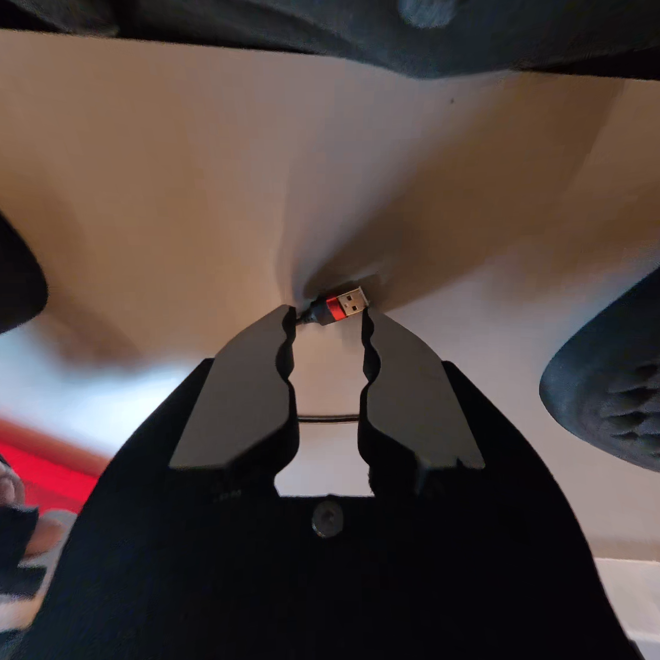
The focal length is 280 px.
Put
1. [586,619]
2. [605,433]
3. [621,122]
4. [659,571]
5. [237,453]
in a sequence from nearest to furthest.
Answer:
[586,619], [237,453], [621,122], [605,433], [659,571]

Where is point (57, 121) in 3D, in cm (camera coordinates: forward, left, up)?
(12.1, 11.9, 9.1)

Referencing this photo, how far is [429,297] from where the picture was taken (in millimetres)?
139

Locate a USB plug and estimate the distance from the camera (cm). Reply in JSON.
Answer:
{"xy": [345, 306], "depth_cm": 13.4}

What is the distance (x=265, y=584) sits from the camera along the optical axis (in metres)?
0.042

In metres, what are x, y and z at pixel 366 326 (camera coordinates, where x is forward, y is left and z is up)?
(0.119, -0.016, 0.001)

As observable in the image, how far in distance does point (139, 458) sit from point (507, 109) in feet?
0.501

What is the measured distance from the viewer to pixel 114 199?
0.137 metres

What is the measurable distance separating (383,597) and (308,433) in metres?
0.178

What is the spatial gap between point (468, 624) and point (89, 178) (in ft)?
0.656

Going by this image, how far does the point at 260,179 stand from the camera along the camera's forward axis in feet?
0.398

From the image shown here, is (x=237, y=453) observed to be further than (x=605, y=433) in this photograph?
No

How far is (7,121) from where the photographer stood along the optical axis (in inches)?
4.88

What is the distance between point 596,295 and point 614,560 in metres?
0.260

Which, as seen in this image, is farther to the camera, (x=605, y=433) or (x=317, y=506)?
(x=605, y=433)

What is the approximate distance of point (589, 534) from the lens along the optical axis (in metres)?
0.227

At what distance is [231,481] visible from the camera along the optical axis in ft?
0.208

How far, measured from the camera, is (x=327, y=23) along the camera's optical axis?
0.084 meters
